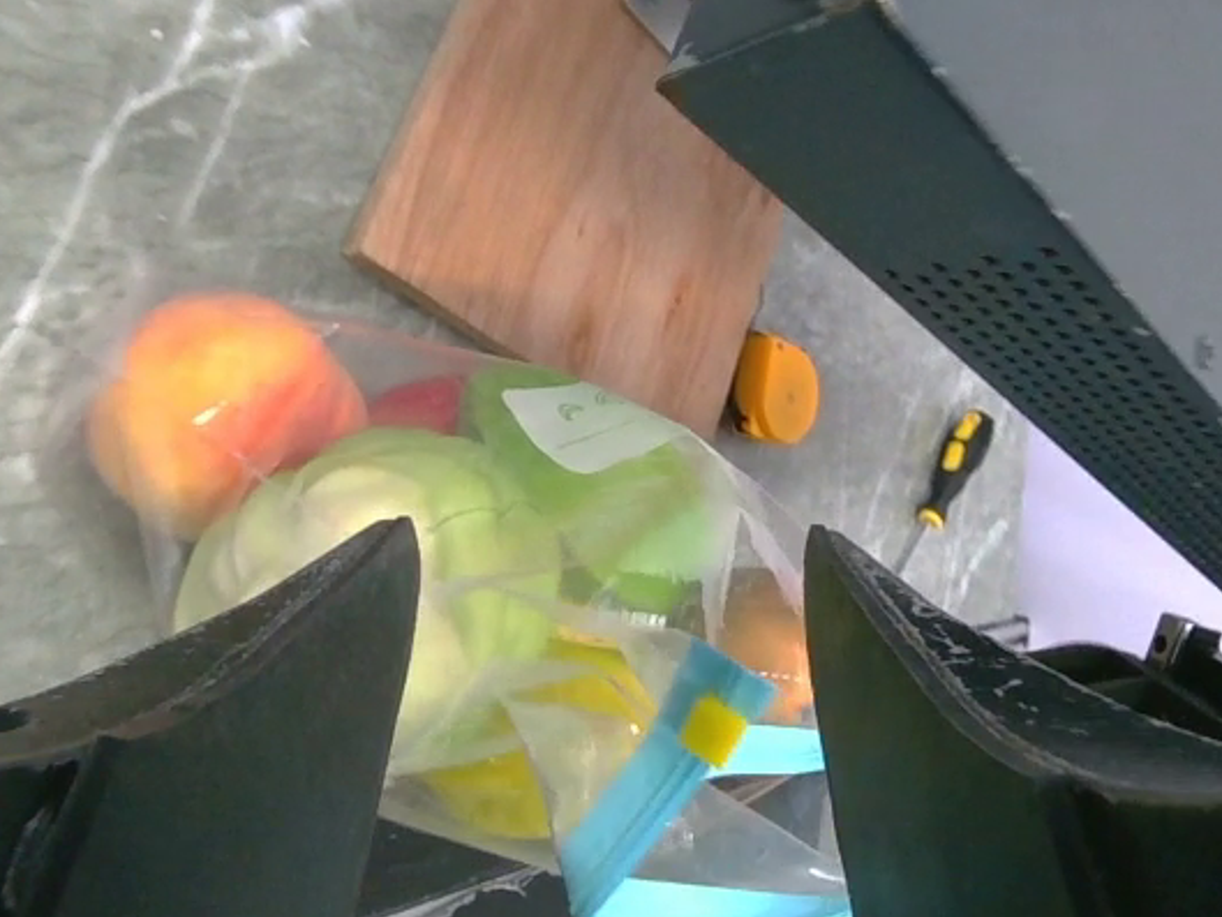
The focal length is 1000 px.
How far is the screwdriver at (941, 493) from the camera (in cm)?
77.5
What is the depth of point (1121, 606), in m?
0.84
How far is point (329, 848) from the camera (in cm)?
10.8
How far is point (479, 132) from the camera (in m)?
0.40
